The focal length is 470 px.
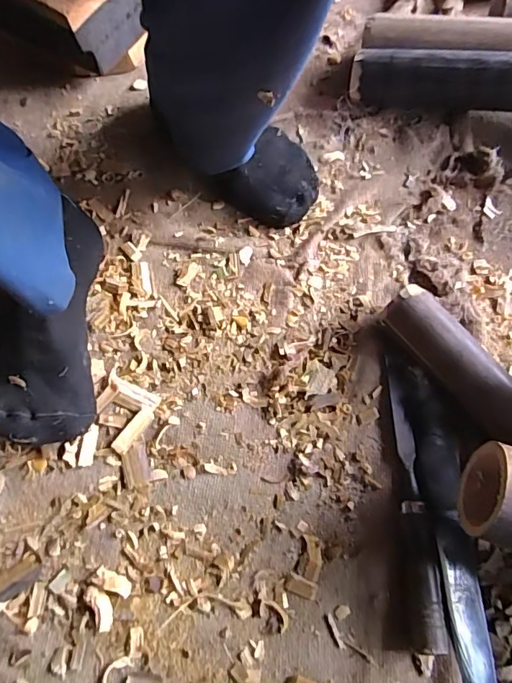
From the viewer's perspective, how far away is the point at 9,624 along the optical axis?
35.9cm

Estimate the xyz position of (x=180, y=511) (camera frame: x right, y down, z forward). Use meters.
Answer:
(-0.065, 0.147, 0.399)

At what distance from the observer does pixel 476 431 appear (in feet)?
1.34

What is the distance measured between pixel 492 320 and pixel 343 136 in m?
0.28

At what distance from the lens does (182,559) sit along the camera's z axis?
0.38 m

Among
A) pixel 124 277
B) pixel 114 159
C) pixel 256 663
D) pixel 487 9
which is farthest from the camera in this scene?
pixel 487 9

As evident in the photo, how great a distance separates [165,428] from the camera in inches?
16.89

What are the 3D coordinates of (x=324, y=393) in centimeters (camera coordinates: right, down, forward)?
(6.4, 4.9, 43.6)

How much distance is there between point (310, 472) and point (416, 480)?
3.57 inches

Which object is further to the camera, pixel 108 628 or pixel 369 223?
pixel 369 223

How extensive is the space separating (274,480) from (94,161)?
1.384 ft

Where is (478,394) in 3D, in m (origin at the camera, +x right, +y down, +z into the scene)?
(0.197, 0.047, 0.408)

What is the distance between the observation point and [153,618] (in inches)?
14.29

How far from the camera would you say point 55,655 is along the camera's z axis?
0.35 meters

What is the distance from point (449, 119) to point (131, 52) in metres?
0.41

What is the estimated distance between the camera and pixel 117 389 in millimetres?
439

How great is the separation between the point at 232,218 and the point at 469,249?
0.872ft

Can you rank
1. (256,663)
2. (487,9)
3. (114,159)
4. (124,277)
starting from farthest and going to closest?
1. (487,9)
2. (114,159)
3. (124,277)
4. (256,663)

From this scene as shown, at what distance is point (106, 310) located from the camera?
0.48 m

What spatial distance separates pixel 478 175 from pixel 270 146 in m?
0.24

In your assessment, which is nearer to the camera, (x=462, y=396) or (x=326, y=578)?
(x=326, y=578)

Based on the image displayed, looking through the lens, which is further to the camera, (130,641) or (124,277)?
(124,277)

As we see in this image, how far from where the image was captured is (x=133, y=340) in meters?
0.47
